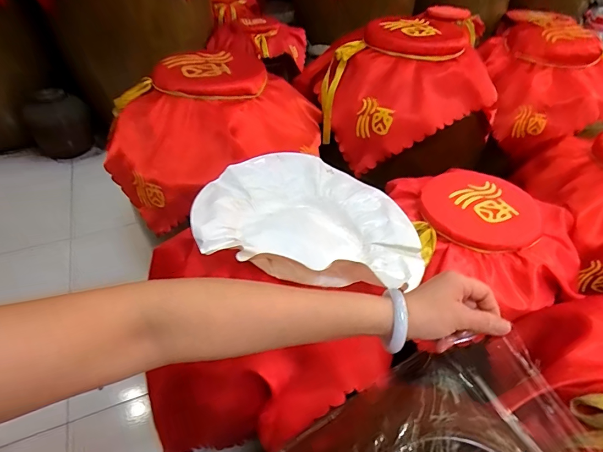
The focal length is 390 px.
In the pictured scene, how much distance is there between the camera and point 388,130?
30.38 inches

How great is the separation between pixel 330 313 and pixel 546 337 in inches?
14.97

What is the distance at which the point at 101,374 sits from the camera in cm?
27.6

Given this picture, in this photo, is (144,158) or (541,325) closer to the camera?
(541,325)

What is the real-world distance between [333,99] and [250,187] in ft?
1.008

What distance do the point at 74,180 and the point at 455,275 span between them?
1.363 meters

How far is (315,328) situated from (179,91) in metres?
0.536

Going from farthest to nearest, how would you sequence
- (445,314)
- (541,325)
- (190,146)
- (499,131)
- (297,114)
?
(499,131), (297,114), (190,146), (541,325), (445,314)

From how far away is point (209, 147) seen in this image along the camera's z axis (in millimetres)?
675

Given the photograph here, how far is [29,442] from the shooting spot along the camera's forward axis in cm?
75.1

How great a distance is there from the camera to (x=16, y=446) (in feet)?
2.446

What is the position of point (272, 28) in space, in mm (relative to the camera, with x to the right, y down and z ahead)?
(-104, -715, 1397)

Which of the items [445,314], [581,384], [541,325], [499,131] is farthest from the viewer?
[499,131]

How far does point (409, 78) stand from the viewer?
742 millimetres

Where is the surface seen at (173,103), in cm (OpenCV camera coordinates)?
(-22.8, -21.7, 68.6)

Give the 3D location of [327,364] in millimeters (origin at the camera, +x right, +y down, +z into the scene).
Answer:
(32, 174, 484)

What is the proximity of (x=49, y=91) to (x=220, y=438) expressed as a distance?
1.282m

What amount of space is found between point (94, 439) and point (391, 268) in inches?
27.78

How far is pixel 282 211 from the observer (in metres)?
0.649

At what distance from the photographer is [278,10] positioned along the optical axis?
1557 mm

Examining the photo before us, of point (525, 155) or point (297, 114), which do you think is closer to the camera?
point (297, 114)

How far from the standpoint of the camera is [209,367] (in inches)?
18.77
